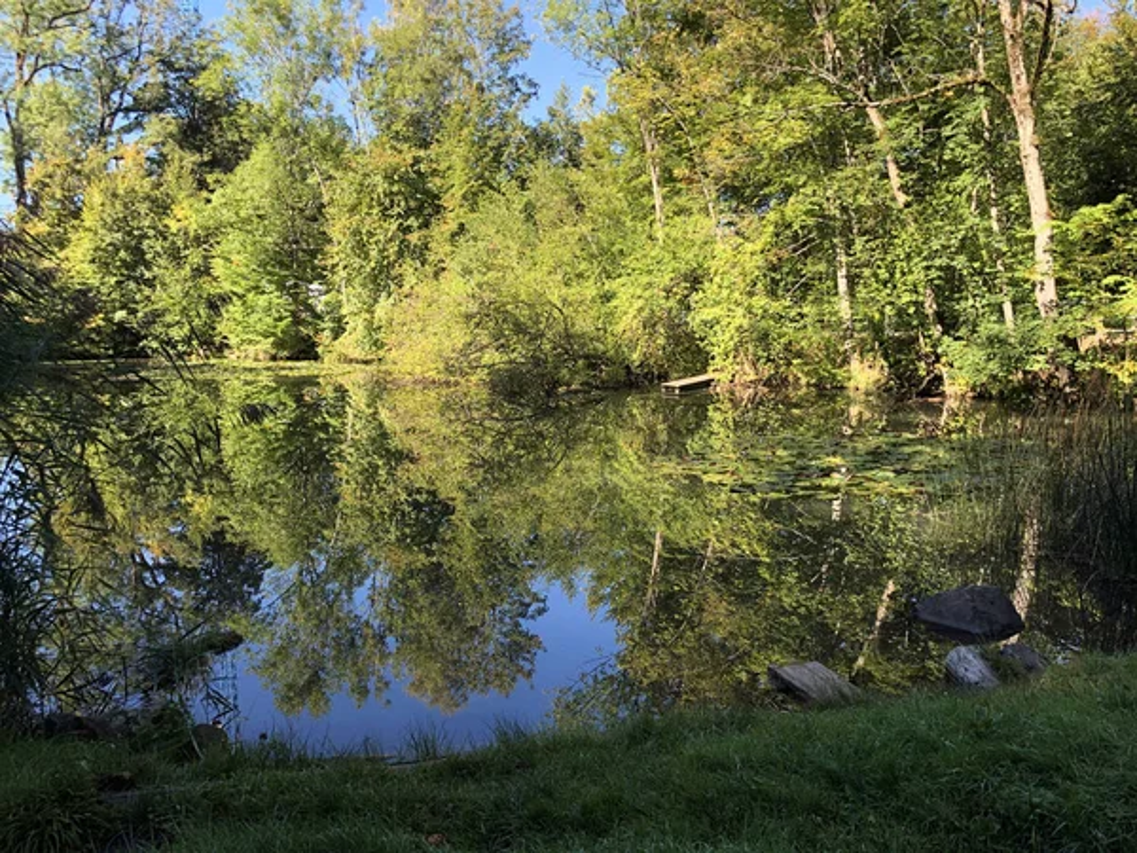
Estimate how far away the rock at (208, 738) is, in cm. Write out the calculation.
Opposite edges: (191, 740), (229, 740)
Physical size ≈ 19.5 cm
Size in the image = 229 − 191 = 38 px
Focal length ≈ 780 px
Depth = focal length × physical size ÷ size in the image = 780 × 19.5 ÷ 38 = 400.3 cm
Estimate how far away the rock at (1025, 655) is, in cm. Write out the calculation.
Opposite edges: (1006, 642), (1039, 672)
Physical size ≈ 26.9 cm
Size in the image = √((1039 − 1006)² + (672 − 642)²) = 45 px
Depth = focal length × physical size ÷ size in the image = 780 × 26.9 ÷ 45 = 466.3 cm
